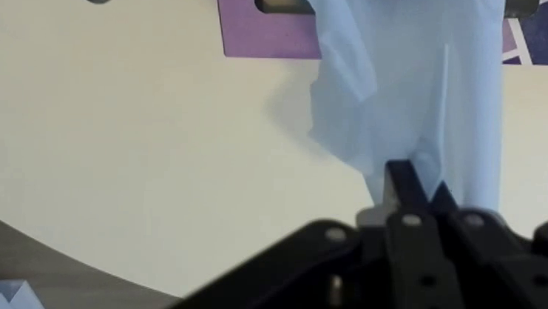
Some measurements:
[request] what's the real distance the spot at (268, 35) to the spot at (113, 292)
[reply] approx. 6.3 ft
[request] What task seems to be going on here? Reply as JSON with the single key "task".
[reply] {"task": "handling a thin light blue sheet with a gripper"}
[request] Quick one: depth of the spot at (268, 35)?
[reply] approx. 1.2 ft
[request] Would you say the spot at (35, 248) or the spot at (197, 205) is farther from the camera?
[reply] the spot at (35, 248)
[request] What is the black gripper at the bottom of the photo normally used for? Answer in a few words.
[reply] Grasping and holding objects
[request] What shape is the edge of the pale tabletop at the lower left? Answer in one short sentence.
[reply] The edge of the tabletop is curved.
